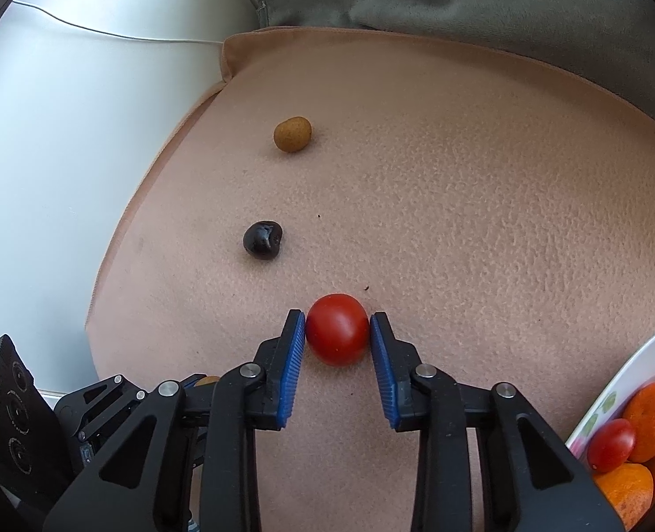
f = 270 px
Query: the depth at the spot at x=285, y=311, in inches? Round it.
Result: Approximately 6 in
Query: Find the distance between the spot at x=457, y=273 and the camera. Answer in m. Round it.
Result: Approximately 0.12 m
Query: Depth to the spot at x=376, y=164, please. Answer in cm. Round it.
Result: Approximately 16 cm
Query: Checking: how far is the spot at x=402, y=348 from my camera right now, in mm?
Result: Approximately 95 mm
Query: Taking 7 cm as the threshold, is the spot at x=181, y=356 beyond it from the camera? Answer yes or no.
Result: Yes
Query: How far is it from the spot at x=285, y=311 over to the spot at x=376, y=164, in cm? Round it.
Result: Approximately 10 cm
